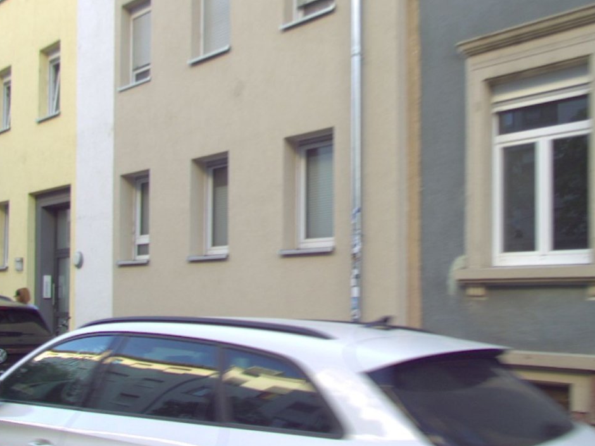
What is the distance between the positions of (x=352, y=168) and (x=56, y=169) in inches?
267

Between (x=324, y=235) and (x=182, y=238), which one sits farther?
(x=182, y=238)

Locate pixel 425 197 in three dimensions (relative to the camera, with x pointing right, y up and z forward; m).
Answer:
(1.36, 0.26, 6.82)

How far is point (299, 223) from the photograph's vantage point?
316 inches

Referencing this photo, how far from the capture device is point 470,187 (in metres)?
6.39

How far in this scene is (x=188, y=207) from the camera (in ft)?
29.8

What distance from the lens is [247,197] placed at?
8303 millimetres

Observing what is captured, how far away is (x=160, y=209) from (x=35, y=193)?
13.2 feet

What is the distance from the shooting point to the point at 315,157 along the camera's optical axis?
27.1 feet

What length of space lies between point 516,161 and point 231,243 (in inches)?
164

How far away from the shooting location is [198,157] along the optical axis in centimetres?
903

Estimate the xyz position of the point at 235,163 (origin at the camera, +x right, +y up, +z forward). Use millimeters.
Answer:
(-822, 761, 8527)

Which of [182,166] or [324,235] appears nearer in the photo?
[324,235]

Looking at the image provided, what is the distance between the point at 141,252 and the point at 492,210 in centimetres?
611

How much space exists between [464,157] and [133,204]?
5.86 meters

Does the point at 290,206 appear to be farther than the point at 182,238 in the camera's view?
No

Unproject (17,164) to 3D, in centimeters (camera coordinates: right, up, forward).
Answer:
(-561, 112, 1280)

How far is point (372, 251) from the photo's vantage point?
694 centimetres

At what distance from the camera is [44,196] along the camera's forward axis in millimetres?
12300

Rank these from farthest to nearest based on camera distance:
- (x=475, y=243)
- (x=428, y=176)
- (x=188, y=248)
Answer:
(x=188, y=248)
(x=428, y=176)
(x=475, y=243)

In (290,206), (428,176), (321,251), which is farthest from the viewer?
(290,206)

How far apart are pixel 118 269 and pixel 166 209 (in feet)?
4.94

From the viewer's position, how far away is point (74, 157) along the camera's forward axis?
1133cm
